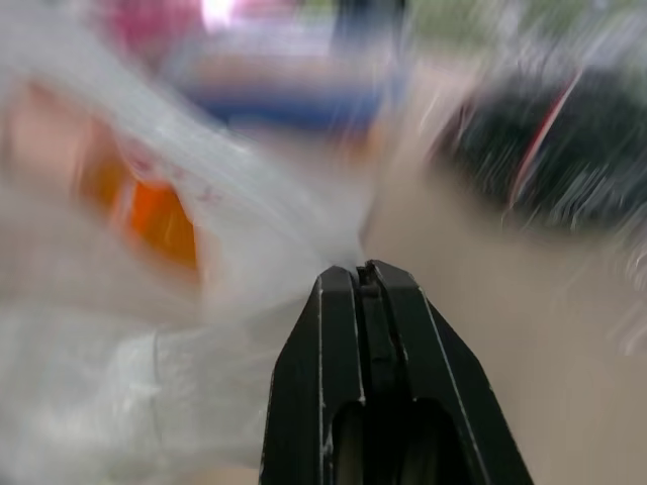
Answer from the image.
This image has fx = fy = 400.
Depth-wise, the spot at pixel column 396, row 462 or the spot at pixel column 357, row 270: which comes first? Answer in a sentence.
Answer:
The spot at pixel column 396, row 462 is nearer the lens.
what depth is the spot at pixel column 326, row 333 at
A rough figure will do. Tell me briefly.
Answer:
Somewhere near 0.06 metres.
How far is the spot at pixel column 406, row 465 from me, looking through this camera? A rough figure will do. Tell me briefly.
Answer:
Roughly 0.06 metres.
Tell me how far into the scene the spot at pixel column 282, row 361 sits, measured from the camera. A rough figure will do. Tell me briefly.
Answer:
0.06 metres from the camera.
At what distance from the camera does the spot at pixel column 281, row 404 appear? A rough figure will do. Tell me briefly.
Answer:
Somewhere near 0.06 metres.
